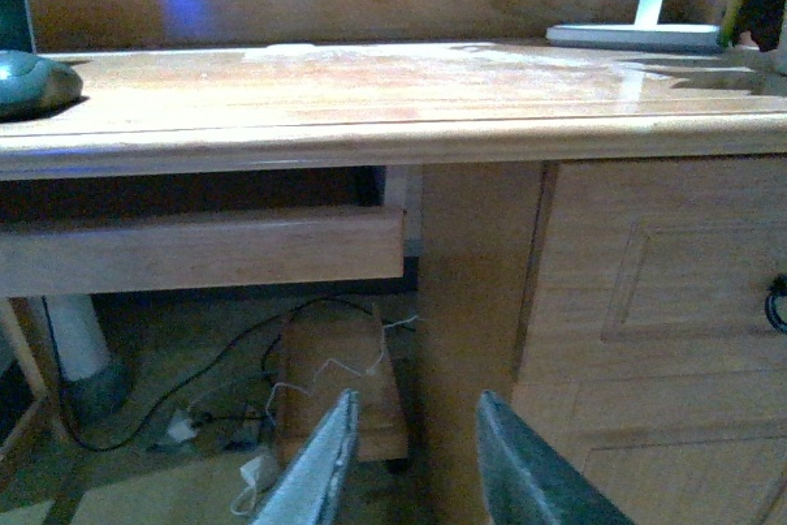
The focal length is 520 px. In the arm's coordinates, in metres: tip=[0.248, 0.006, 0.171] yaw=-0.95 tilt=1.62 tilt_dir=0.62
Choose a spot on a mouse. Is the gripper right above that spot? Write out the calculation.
Mouse: at (16, 82)
Where the gripper would land: (411, 431)
Gap right in the image ≈ -0.242 m
Gap up in the image ≈ 0.284 m
Image right, in the arm's axes = (cos(yaw), sin(yaw)) = (cos(-0.95), sin(-0.95)) = (0.582, -0.813)
Image up, in the arm's axes = (-sin(yaw), cos(yaw)) = (0.813, 0.582)
Move = gap right · image right + gap up · image up = -0.242 · (0.582, -0.813) + 0.284 · (0.813, 0.582) = (0.090, 0.362) m
Target = tip + move = (0.248, 0.006) + (0.090, 0.362) = (0.338, 0.368) m
Length of the move = √(0.090² + 0.362²) = 0.373 m
Lined up (within 0.02 m)? 0.373 ≥ 0.02, so no
